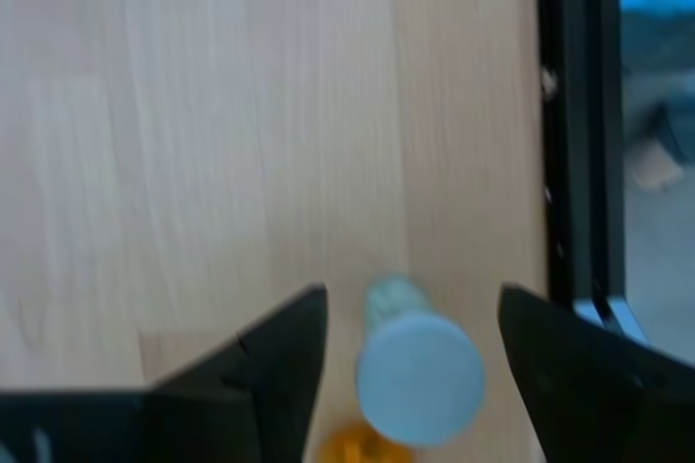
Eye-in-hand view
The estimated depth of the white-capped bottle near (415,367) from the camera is 8.3 cm.
